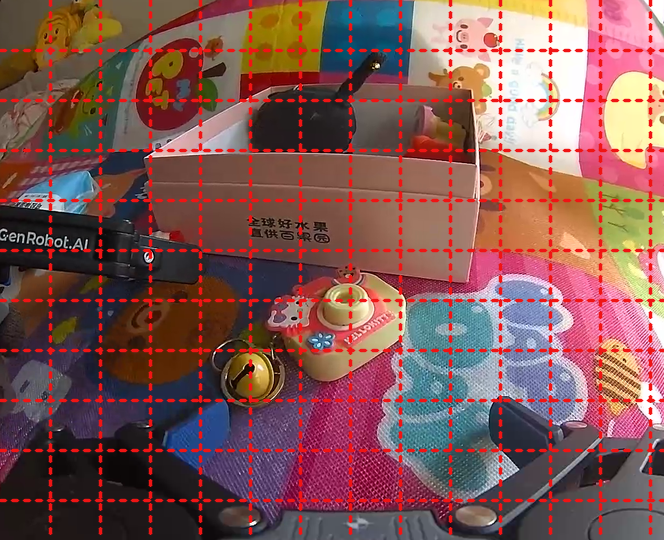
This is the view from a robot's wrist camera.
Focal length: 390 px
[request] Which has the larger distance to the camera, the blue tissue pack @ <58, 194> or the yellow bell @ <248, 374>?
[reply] It would be the blue tissue pack.
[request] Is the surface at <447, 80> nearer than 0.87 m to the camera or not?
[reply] Yep
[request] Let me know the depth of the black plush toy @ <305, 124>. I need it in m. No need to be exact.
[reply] 0.31 m or so.
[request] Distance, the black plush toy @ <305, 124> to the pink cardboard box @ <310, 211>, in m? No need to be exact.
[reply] roughly 0.14 m
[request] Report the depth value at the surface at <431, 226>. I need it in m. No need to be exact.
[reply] That's 0.19 m.
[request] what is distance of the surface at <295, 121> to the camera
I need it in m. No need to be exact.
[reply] 0.31 m or so.
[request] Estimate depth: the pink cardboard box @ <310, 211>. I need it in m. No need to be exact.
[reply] It's 0.21 m away.
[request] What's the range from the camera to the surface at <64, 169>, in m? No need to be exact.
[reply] It's roughly 0.49 m from the lens.
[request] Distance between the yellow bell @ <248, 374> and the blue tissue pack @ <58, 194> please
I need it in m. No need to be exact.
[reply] Best guess: 0.27 m.
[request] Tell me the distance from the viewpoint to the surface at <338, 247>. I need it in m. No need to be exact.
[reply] Somewhere near 0.22 m.
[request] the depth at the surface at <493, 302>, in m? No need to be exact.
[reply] 0.19 m or so.
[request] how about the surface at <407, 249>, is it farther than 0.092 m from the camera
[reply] Yep
